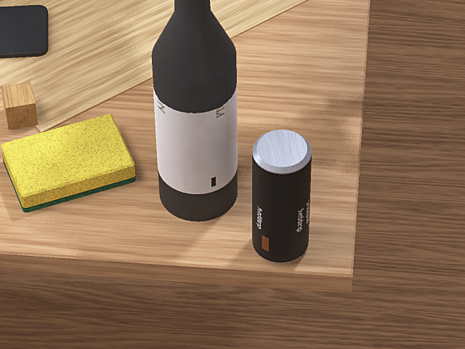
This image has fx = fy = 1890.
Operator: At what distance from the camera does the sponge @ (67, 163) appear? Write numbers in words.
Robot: one hundred eighty-two centimetres
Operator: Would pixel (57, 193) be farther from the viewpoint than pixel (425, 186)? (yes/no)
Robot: no
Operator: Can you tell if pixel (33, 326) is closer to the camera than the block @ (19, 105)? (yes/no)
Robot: no
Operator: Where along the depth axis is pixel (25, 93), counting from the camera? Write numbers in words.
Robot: one hundred eighty-seven centimetres
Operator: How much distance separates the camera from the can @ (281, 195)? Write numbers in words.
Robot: one hundred sixty-nine centimetres
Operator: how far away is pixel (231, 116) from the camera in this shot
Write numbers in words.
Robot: one hundred seventy-two centimetres
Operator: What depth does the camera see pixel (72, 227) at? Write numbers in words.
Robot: one hundred eighty centimetres
